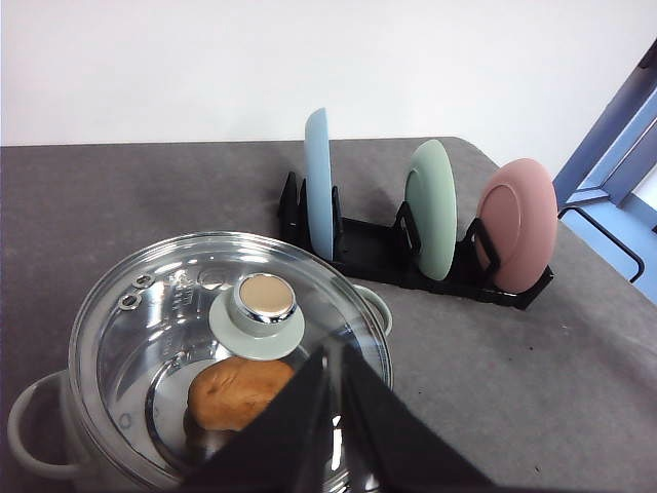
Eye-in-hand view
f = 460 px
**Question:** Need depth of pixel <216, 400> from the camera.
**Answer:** 37.6 centimetres

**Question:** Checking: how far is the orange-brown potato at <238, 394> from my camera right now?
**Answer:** 37.9 centimetres

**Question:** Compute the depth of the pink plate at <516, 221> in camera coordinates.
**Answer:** 64.3 centimetres

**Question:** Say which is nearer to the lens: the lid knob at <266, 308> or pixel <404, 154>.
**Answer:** the lid knob at <266, 308>

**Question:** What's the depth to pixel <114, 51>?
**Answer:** 62.3 centimetres

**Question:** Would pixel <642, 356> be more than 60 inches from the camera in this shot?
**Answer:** no

